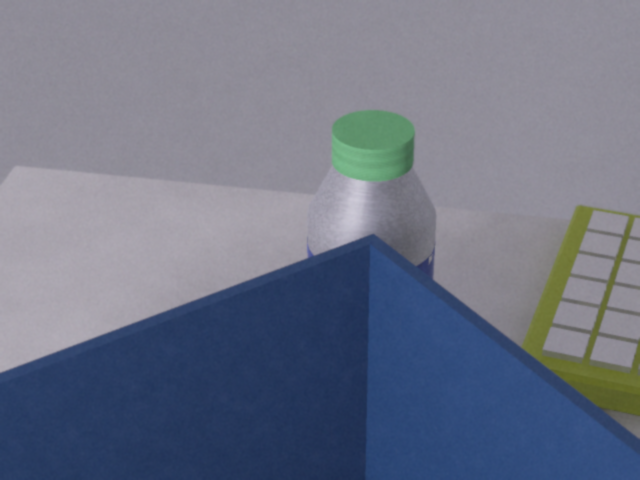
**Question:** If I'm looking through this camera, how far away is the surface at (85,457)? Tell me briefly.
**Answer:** Approximately 42.0 cm.

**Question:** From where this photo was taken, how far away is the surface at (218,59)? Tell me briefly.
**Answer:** Close to 239.7 cm.

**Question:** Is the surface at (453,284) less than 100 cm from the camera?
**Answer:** Yes.

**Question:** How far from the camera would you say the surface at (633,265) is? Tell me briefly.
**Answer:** Roughly 62.0 cm.

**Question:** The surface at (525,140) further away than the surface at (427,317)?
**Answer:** Yes.

